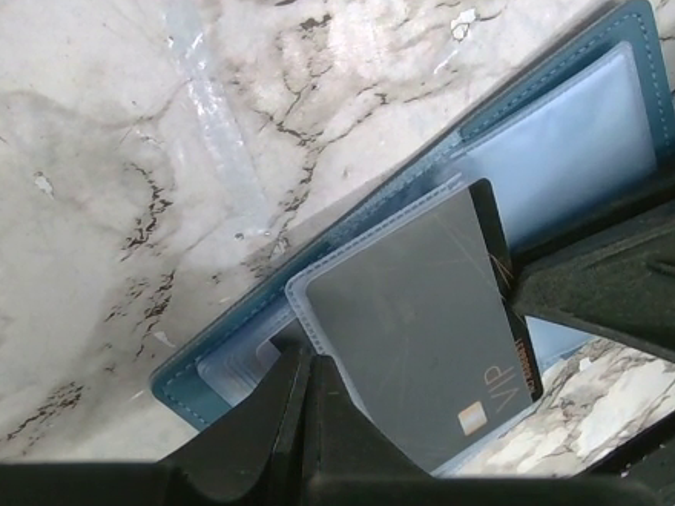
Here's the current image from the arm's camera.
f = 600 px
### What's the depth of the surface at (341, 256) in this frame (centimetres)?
14.8 centimetres

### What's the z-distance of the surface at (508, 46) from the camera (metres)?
0.152 metres

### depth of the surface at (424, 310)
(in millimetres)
161 millimetres

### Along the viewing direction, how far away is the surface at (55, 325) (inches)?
5.1 inches

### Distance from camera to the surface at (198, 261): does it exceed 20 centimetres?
no

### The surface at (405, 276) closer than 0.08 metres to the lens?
no

